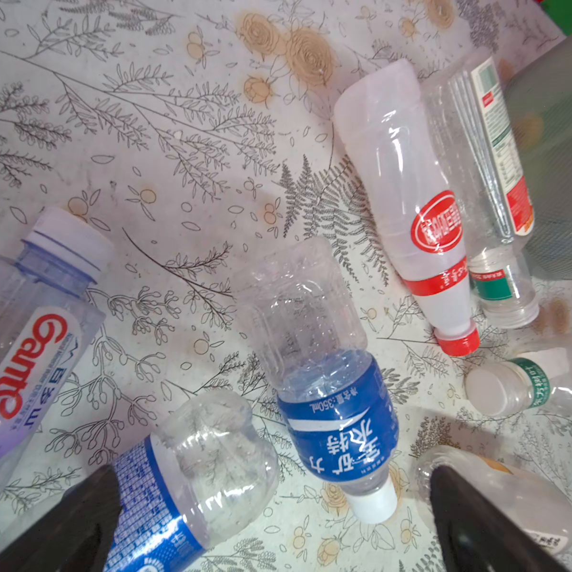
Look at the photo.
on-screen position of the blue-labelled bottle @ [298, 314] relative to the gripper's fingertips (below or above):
above
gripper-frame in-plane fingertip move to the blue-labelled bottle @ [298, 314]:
17mm to the right, 23mm down
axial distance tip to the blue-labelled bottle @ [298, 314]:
137mm
